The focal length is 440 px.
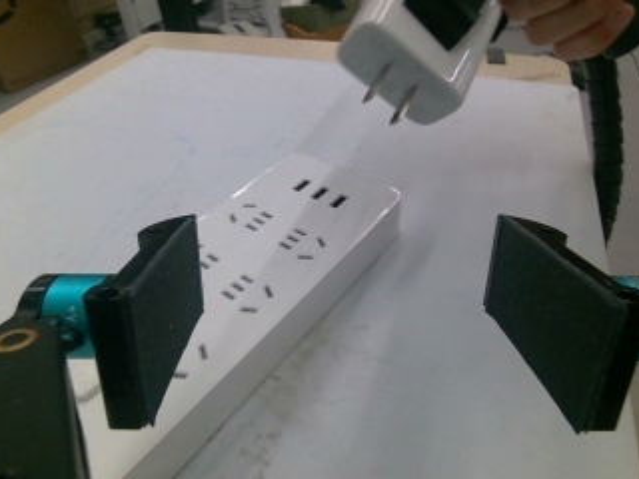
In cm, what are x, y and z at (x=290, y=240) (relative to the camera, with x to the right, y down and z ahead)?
(-1.6, 0.1, 23.6)

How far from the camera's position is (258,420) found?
19.3 cm

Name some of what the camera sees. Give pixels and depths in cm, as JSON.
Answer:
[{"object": "strip", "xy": [282, 270], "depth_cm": 22.0}, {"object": "charger", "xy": [422, 50], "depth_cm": 14.9}]

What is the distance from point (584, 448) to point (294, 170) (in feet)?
0.686

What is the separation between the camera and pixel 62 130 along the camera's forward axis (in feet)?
1.318

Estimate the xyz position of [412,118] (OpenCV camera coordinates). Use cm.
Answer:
(3.6, -4.8, 17.2)

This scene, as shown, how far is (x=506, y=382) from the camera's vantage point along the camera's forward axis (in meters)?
0.204

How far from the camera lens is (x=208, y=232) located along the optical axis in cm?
24.2

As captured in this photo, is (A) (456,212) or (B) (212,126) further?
(B) (212,126)

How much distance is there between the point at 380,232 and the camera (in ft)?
0.826

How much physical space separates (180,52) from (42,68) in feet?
7.305

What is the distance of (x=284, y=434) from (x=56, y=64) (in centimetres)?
273.4

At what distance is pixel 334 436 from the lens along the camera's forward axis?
18.7 cm

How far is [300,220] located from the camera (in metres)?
0.247

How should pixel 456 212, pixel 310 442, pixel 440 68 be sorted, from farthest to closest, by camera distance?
pixel 456 212, pixel 310 442, pixel 440 68

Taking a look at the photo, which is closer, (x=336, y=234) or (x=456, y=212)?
(x=336, y=234)

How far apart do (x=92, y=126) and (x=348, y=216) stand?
0.965 feet

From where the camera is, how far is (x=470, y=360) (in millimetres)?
213
